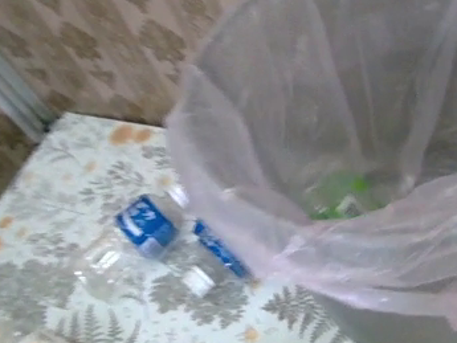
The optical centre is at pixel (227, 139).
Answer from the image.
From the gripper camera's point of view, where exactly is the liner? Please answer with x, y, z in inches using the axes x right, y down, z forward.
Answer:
[3.5, 1.8, 8.7]
